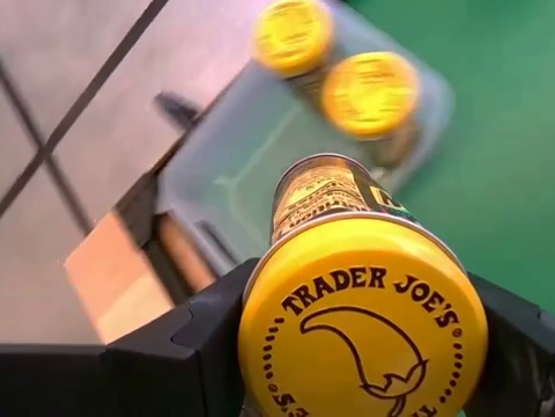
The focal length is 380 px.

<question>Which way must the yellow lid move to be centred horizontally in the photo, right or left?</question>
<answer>Left</answer>
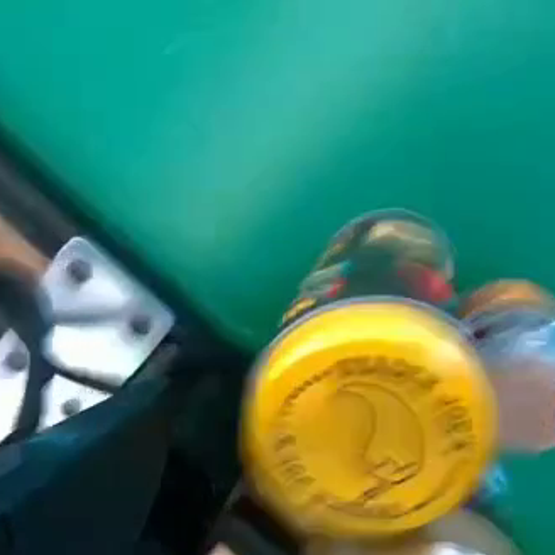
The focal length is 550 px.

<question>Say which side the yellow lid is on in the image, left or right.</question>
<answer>Right</answer>
